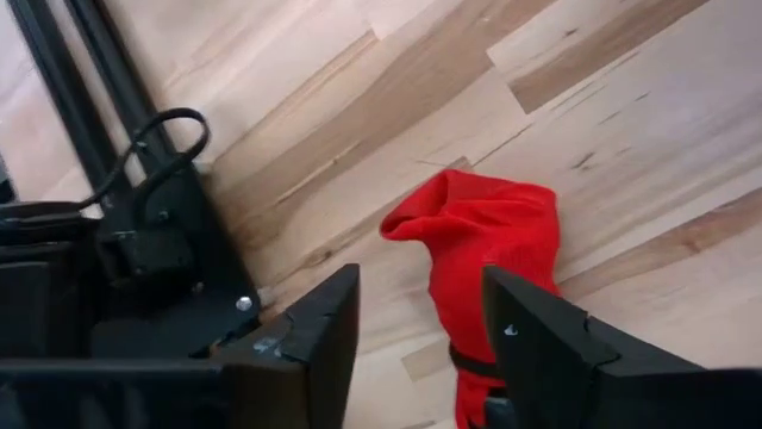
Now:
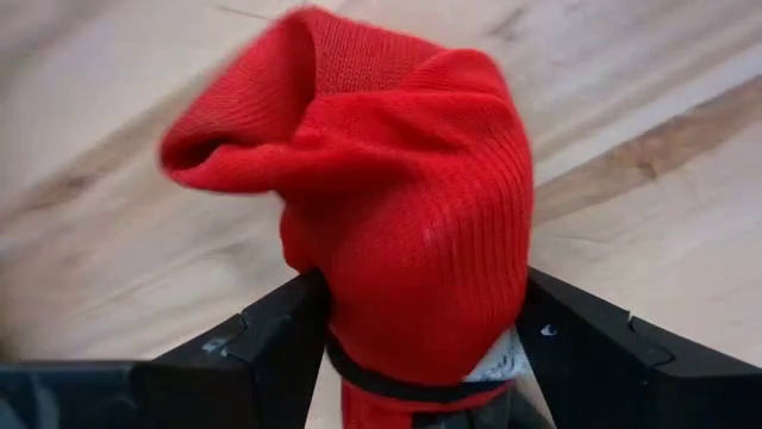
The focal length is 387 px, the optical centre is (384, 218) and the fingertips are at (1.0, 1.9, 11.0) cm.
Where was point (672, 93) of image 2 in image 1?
[700, 198]
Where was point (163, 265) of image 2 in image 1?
[373, 302]
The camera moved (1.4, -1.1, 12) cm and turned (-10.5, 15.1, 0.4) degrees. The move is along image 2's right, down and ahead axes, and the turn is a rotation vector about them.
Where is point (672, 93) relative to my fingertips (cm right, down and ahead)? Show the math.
In image 1: (700, 198)
Lens distortion: small
Corrected for the turn = (700, 198) rotated by (10.5, -15.1, -0.4) degrees = (562, 132)
Parallax in x = 562 - 672 = -110 px
Pixels from centre = 562 - 384 = 178 px
Depth = (focal length * move right - pixels from centre * move ahead) / parallax = (387 * 1.4 - 178 * 12) / (-110) = (541.8 - 2136) / (-110) = -1594.2 / (-110) = 14.5 cm
Right of the camera: about 11.0 cm
Down from the camera: about -4.7 cm
From the fingertips = (right, down, depth) - fingertips = (11.0, -4.7, 14.5) - (1.0, 1.9, 11.0) = (10.0, -6.6, 3.5) cm
Would closing now pinch that exact spot? no
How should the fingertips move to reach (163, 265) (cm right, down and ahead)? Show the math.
In image 1: (373, 302)
Lens distortion: small
Corrected for the turn = (373, 302) rotated by (10.5, -15.1, -0.4) degrees = (269, 232)
Parallax in x = 269 - 163 = 106 px
Pixels from centre = 269 - 384 = -115 px
Depth = (focal length * move right - pixels from centre * move ahead) / parallax = (387 * 1.4 - (-115) * 12) / 106 = (541.8 - (-1380)) / 106 = 1921.8 / 106 = 18.1 cm
Right of the camera = (x - centre x) * depth / focal length = (163 - 384) * 18.1 / 387 = -10.3 cm
Down from the camera = (y - centre y) * depth / focal length = (265 - 218) * 18.1 / 387 = 2.2 cm
From the fingertips = (right, down, depth) - fingertips = (-10.3, 2.2, 18.1) - (1.0, 1.9, 11.0) = (-11.3, 0.3, 7.1) cm
Would closing now pinch that exact spot? no
